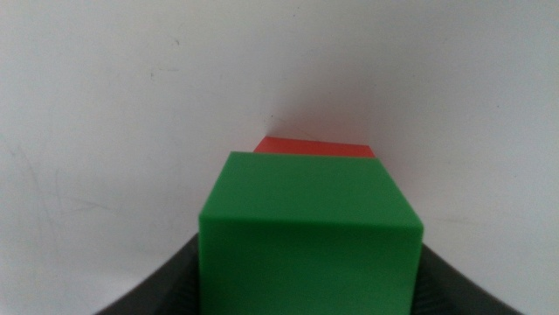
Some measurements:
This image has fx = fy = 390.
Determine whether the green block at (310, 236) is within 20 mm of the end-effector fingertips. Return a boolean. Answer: False
